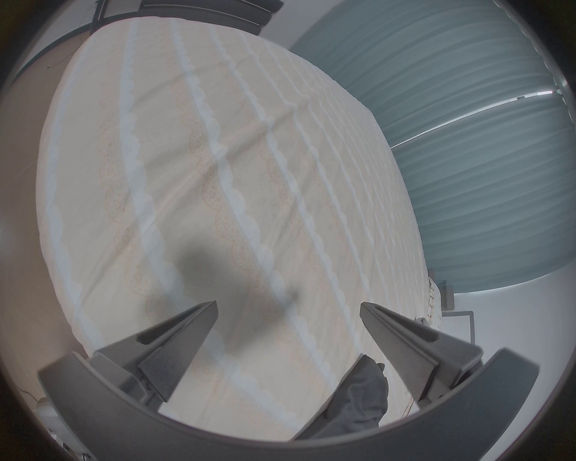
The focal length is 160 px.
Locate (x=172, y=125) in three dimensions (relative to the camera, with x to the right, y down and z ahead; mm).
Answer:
(-104, -95, 104)

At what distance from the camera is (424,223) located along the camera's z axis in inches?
47.02

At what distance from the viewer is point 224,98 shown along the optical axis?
142 mm

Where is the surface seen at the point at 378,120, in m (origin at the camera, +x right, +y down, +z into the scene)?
(0.820, -1.001, 1.096)

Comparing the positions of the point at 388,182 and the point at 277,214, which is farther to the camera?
the point at 388,182

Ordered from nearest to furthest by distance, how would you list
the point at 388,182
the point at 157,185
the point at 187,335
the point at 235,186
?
the point at 187,335 → the point at 157,185 → the point at 235,186 → the point at 388,182

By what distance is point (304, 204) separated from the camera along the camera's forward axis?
189mm

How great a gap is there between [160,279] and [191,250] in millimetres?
31

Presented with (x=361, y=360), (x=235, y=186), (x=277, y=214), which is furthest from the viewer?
(x=361, y=360)

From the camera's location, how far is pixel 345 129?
35.5 cm

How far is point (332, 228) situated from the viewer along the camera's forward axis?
0.216 meters

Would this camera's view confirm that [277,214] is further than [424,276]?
No

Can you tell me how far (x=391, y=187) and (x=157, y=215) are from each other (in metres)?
0.715

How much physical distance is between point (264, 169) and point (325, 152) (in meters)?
0.146

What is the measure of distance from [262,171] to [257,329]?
0.155 meters

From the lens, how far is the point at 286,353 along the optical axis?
0.133m

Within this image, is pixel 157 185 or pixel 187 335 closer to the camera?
pixel 187 335

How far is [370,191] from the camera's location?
0.351 meters

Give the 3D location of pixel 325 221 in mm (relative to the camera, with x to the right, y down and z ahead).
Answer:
(52, -13, 209)

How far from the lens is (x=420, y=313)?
2.020ft

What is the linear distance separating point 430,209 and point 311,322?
1632mm

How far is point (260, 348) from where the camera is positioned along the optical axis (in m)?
0.119

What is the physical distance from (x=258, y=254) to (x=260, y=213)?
0.129 ft
